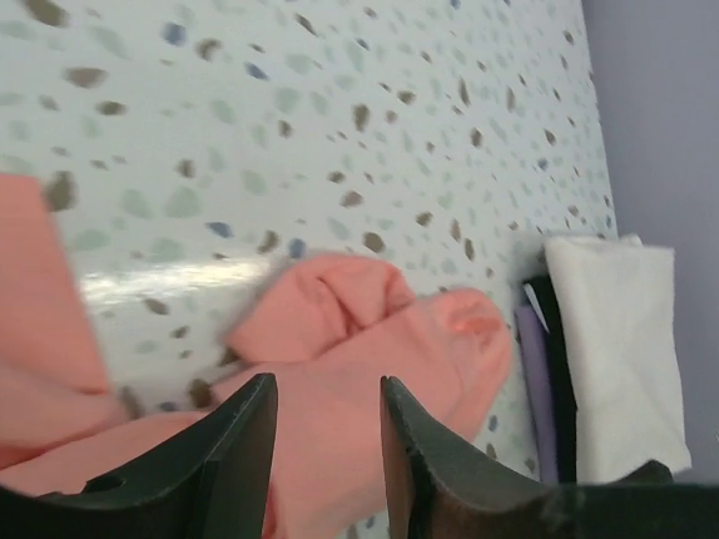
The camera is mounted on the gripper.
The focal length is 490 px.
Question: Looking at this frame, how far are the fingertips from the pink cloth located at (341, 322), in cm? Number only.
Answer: 20.6

